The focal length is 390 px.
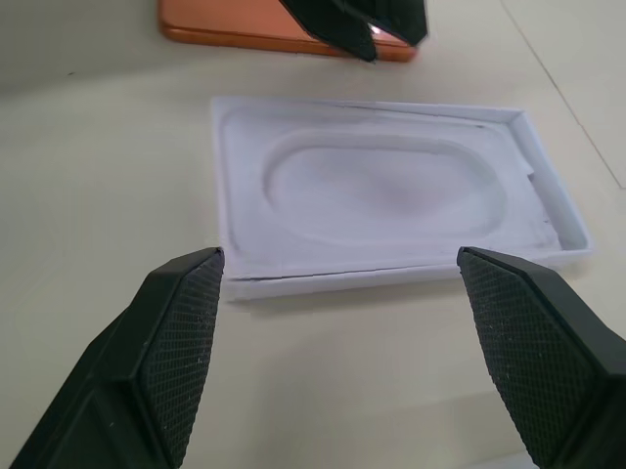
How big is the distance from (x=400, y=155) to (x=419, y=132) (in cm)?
1.8

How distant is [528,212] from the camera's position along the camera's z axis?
0.210 m

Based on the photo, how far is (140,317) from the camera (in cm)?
6.3

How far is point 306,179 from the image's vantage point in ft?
0.607

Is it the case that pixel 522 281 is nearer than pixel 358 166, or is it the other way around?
pixel 522 281

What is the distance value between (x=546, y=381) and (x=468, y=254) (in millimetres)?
39

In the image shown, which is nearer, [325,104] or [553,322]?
[553,322]

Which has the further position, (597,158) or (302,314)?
(597,158)

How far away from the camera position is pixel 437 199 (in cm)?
20.3

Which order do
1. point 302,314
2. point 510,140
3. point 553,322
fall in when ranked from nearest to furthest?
point 553,322
point 302,314
point 510,140

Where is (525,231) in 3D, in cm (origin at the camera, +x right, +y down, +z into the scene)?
(11.5, -0.2, 20.3)

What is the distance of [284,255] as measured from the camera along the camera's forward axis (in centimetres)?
15.6

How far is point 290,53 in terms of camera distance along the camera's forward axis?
0.233 meters

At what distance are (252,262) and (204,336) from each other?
0.216ft

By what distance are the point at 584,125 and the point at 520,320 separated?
0.918 feet

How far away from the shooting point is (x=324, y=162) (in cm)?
19.3

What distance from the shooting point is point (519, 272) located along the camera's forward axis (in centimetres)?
7.4

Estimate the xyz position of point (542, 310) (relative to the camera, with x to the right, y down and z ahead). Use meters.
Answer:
(0.041, 0.013, 0.066)

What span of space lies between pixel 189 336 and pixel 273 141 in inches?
5.07

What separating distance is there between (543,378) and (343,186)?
13.4cm

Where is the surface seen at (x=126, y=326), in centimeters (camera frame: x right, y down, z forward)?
(-2.9, 1.5, 6.1)

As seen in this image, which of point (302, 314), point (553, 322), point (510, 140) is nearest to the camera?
point (553, 322)

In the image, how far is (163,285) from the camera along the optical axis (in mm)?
69
